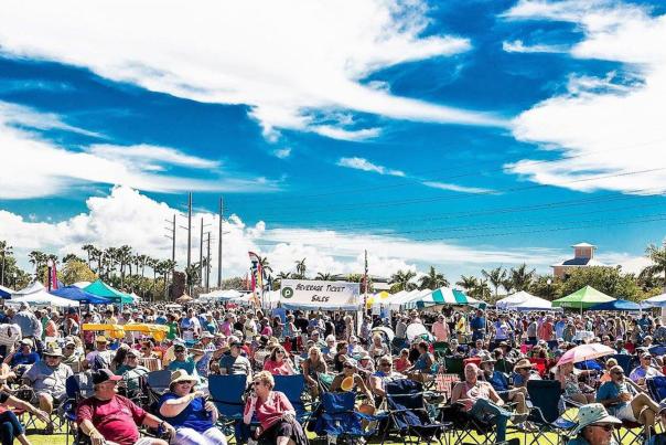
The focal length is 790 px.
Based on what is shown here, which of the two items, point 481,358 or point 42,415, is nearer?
point 42,415

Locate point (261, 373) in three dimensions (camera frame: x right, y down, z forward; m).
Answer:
(-0.74, 1.57, 8.19)

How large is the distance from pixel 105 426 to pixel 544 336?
69.5 feet

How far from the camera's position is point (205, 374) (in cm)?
1359

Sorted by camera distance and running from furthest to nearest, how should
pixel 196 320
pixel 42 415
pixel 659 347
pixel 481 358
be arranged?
pixel 196 320 → pixel 659 347 → pixel 481 358 → pixel 42 415

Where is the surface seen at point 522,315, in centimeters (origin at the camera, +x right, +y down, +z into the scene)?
(1142, 559, 4750)

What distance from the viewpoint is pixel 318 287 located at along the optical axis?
24703mm

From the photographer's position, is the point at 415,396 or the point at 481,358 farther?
the point at 481,358

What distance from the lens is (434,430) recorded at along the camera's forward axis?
31.5 ft

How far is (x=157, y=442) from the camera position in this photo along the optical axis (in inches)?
258

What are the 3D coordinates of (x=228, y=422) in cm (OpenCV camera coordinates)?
(-131, 251, 988)

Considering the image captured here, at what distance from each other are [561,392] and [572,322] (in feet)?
56.9

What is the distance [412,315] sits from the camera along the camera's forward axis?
23312 millimetres

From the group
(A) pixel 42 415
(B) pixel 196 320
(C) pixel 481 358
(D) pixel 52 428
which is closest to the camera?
(A) pixel 42 415

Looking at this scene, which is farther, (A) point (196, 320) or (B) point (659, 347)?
(A) point (196, 320)

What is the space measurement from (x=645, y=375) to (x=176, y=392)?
819 centimetres

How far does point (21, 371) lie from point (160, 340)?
516 centimetres

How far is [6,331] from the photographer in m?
16.5

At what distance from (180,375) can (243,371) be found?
4585 mm

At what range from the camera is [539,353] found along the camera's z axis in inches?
602

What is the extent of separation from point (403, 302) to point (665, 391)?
23252 millimetres

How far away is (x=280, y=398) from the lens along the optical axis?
26.9 feet

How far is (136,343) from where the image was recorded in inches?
749
